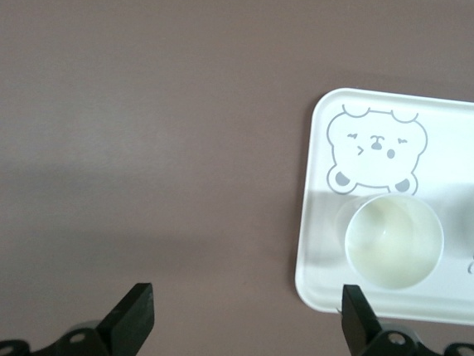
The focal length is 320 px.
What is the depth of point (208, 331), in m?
0.329
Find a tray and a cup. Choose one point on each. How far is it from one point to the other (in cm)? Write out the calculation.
Tray: at (459, 155), depth ≈ 32.7 cm
Cup: at (391, 232), depth ≈ 32.5 cm
Gap across the image ≈ 10.6 cm
Depth gap = 32.7 - 32.5 = 0.2 cm
Total distance = √(gap across the image² + depth gap²) = √(10.6² + 0.2²) = 10.6 cm
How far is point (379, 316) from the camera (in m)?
0.329
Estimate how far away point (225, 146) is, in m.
0.326
